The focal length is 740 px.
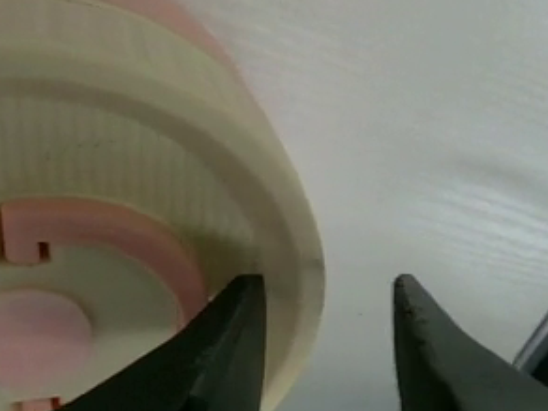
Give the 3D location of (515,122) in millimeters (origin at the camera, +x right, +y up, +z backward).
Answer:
(74, 25, -220)

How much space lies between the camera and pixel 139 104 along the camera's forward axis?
0.120 m

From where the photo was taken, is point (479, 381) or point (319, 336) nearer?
point (479, 381)

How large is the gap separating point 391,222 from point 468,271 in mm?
41

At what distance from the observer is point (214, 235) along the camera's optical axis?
141mm

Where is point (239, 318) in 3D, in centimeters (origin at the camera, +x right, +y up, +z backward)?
(-0.6, -1.8, -12.1)

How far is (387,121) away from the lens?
20.9 centimetres

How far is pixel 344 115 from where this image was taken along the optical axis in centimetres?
20.4

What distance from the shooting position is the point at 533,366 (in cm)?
29.1

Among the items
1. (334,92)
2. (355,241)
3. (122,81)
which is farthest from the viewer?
(355,241)

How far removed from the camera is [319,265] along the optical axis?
14.7 cm

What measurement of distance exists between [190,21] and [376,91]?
0.059 m

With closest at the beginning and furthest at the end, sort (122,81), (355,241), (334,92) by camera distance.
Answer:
1. (122,81)
2. (334,92)
3. (355,241)

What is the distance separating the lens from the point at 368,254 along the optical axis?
23.5 cm

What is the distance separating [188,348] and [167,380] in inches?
0.45

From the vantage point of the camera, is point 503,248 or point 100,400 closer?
point 100,400

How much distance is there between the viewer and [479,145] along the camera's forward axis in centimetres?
22.2

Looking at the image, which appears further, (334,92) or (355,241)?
(355,241)

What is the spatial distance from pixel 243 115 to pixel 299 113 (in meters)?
0.073

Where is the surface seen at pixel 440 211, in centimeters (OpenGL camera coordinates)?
(5.3, -0.2, -23.3)

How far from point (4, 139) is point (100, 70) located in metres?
0.020

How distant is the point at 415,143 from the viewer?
0.216m

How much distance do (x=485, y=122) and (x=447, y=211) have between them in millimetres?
32
